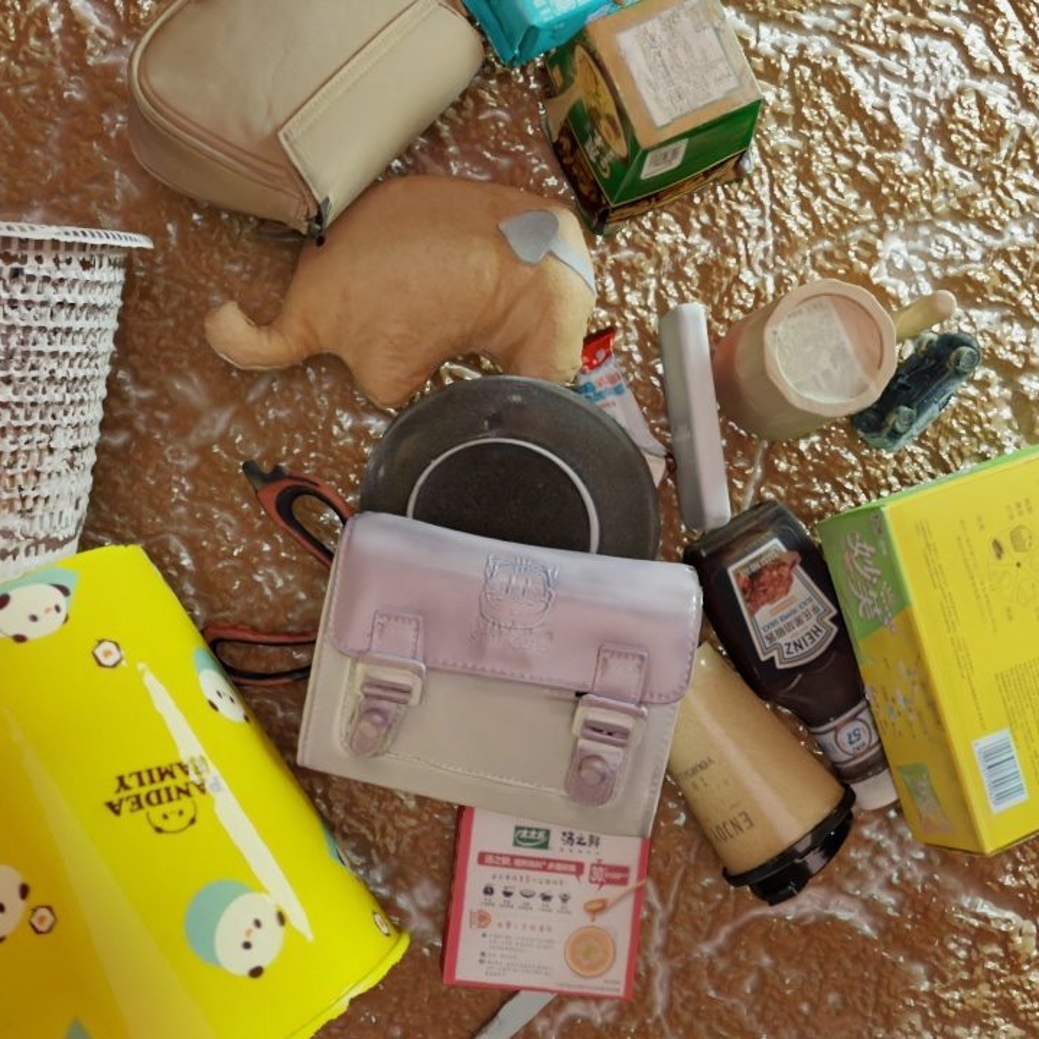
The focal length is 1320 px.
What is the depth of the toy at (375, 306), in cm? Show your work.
Edge pixels: (205, 319), (593, 265)
Physical size across the line of sight ≈ 22.9 cm
Size in pixels = √((593 − 205)² + (319 − 265)²) = 392 px
Depth = focal length × physical size / size in pixels = 1320 × 22.9 / 392 = 77.1 cm
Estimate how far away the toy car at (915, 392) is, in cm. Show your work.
Edge pixels: (966, 334), (871, 446)
Physical size across the line of sight ≈ 9.2 cm
Size in pixels = √((966 − 871)² + (446 − 334)²) = 147 px
Depth = focal length × physical size / size in pixels = 1320 × 9.2 / 147 = 82.6 cm
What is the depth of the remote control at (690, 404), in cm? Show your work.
Edge pixels: (679, 305), (708, 530)
Physical size across the line of sight ≈ 13.8 cm
Size in pixels = √((708 − 679)² + (530 − 305)²) = 227 px
Depth = focal length × physical size / size in pixels = 1320 × 13.8 / 227 = 80.2 cm
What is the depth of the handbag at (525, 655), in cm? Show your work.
Edge pixels: (318, 629), (684, 695)
Physical size across the line of sight ≈ 20.3 cm
Size in pixels = √((684 − 318)² + (695 − 629)²) = 372 px
Depth = focal length × physical size / size in pixels = 1320 × 20.3 / 372 = 72.0 cm
